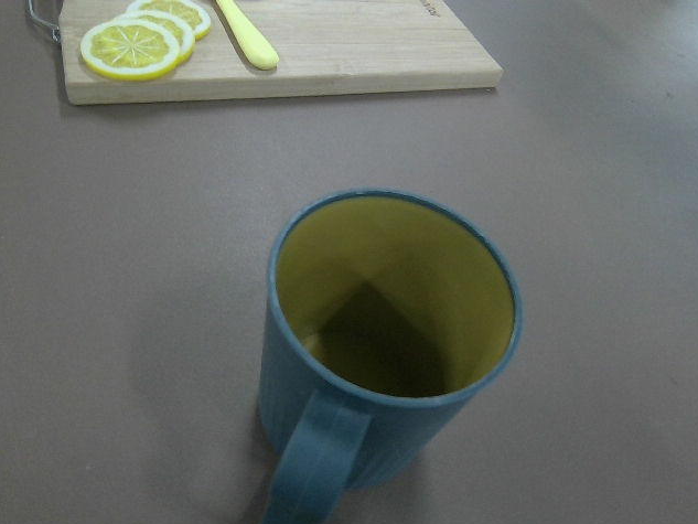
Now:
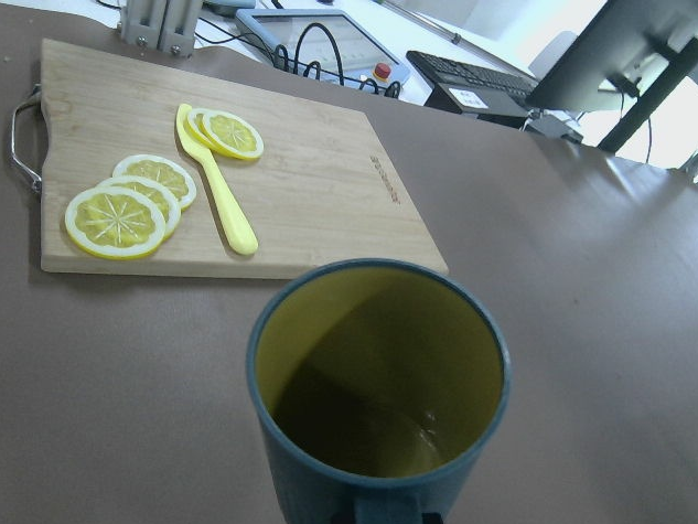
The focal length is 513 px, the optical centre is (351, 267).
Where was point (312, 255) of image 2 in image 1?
[341, 66]
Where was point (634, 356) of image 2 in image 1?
out of view
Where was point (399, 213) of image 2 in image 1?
[439, 24]
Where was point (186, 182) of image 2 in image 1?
[200, 14]
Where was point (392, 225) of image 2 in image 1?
[430, 35]
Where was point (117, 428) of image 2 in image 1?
[156, 222]
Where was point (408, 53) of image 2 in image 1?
out of view
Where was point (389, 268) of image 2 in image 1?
moved
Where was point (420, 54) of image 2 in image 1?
out of view
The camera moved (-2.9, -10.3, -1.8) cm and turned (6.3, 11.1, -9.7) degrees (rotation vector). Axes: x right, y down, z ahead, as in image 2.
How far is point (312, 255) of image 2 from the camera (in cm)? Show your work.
Same point in image 1: (341, 66)
Lens distortion: small
With the camera's turn undone = (341, 66) rotated by (-6.3, -11.1, 9.7) degrees = (272, 119)
Parallax in y = 119 - 255 = -136 px
Pixels from centre = 119 - 267 = -148 px
Depth = (focal length × move down - pixels from centre × move ahead) / parallax = (513 × (-10.3) - (-148) × (-1.8)) / (-136) = (-5283.9 - 266.4) / (-136) = -5550.3 / (-136) = 40.8 cm
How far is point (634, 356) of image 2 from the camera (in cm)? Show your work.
Same point in image 1: out of view, so can't triangulate
Estimated depth ≈ 57.1 cm
